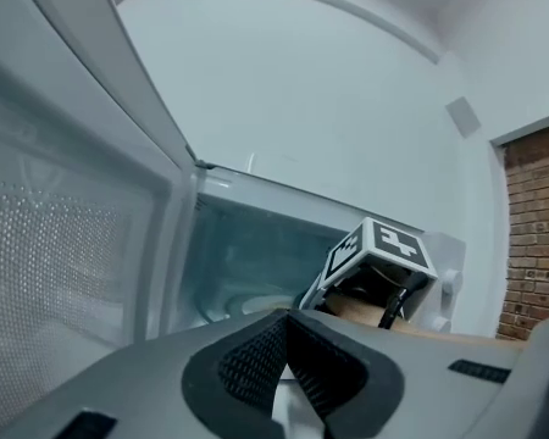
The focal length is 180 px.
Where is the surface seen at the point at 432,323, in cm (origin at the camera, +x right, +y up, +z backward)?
(23.2, -15.6, -19.7)

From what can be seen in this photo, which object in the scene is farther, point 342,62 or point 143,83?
point 342,62

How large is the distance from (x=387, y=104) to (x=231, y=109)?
68.2 cm

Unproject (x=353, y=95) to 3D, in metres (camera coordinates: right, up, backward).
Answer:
(0.323, 0.521, -0.644)

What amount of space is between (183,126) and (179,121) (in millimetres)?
26

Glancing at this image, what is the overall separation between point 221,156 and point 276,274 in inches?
15.29

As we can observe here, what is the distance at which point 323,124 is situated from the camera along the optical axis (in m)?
0.61

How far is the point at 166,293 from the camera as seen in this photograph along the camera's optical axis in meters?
0.17

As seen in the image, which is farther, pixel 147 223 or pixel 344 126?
pixel 344 126

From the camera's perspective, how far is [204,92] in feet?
1.84

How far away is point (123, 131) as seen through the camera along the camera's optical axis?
65 mm

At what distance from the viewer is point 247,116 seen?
0.57 metres

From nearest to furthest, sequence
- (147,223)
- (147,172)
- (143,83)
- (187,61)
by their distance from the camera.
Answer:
(143,83) → (147,172) → (147,223) → (187,61)

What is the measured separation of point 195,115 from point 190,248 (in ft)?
1.75

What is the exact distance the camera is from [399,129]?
2.174 ft

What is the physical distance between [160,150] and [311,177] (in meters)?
0.52

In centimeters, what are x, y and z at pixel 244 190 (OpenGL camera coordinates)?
(-3.1, 3.0, -18.9)

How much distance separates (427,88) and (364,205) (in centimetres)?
96.1

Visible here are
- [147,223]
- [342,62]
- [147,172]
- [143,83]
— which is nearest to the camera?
[143,83]

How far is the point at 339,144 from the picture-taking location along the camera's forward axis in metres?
0.61

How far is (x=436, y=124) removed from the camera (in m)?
0.72

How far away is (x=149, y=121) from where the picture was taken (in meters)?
0.08
